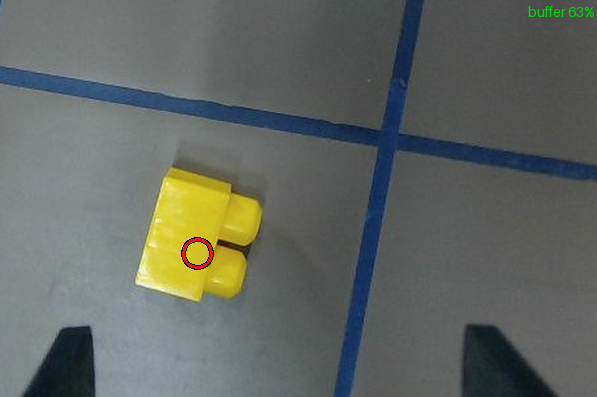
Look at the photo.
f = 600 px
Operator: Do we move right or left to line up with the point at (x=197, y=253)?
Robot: left
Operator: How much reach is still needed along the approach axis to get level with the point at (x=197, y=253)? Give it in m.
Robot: ~0.162 m
